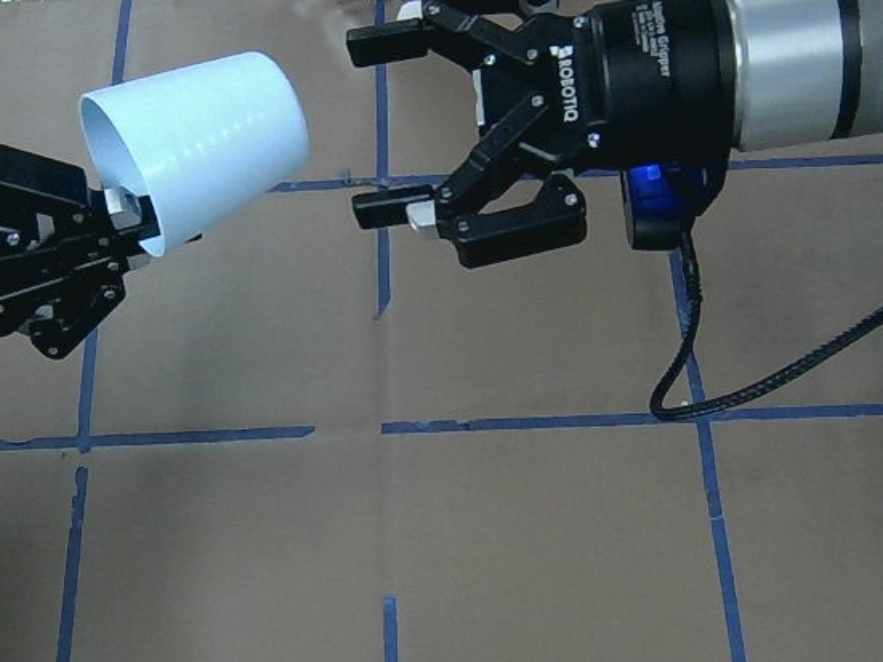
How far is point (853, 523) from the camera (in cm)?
83.2
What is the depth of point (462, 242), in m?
0.498
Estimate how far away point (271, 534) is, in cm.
85.5
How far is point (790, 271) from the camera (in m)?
0.918
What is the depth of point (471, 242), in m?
0.498
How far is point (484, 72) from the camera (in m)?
0.518
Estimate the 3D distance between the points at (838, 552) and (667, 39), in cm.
48.6
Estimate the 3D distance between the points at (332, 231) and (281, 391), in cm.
15.8
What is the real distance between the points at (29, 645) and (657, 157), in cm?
57.1
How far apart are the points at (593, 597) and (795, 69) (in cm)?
44.3
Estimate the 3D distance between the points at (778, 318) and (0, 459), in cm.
63.3
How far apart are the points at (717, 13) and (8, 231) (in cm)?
32.3
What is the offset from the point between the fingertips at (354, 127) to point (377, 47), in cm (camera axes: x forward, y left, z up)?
1.1, -1.1, 4.3
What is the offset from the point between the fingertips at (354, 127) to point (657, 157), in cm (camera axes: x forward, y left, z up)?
-3.2, -13.7, -2.3
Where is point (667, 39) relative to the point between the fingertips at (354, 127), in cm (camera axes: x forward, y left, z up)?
-6.2, -13.3, 2.0
